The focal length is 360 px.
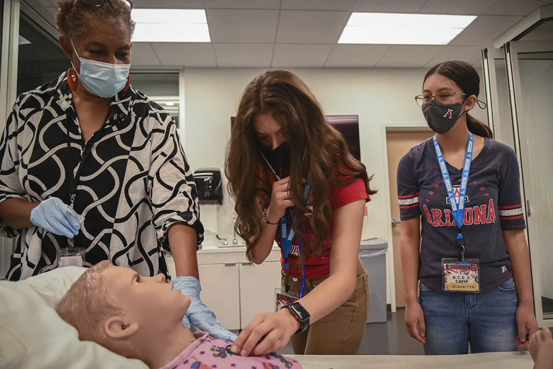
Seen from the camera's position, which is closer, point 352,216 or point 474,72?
point 352,216

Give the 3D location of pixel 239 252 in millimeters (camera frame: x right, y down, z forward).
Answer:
(-371, 684, 3619)

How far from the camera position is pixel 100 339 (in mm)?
828

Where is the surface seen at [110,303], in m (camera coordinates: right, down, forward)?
(-0.39, 0.28, 0.85)

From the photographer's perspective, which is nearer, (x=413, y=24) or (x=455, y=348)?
(x=455, y=348)

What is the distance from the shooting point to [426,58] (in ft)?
14.1

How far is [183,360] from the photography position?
86 centimetres

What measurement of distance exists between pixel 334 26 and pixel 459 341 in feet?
9.82

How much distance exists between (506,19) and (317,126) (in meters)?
3.42

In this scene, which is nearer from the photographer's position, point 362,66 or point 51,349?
point 51,349

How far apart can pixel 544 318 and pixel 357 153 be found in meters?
2.40

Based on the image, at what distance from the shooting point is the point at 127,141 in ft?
3.99

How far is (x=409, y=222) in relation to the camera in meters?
1.60

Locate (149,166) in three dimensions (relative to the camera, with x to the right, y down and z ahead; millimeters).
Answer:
(-429, -62, 1223)

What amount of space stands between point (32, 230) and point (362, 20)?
328 cm

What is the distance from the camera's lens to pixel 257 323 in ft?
2.84

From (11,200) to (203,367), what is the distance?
83 centimetres

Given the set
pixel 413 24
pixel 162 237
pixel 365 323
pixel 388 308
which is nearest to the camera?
pixel 162 237

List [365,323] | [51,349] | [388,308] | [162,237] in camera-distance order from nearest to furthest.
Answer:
1. [51,349]
2. [162,237]
3. [365,323]
4. [388,308]

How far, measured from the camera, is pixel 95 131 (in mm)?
1217

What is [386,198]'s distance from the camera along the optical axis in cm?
439

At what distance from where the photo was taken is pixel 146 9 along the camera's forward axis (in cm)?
321

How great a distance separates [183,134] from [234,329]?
226 cm
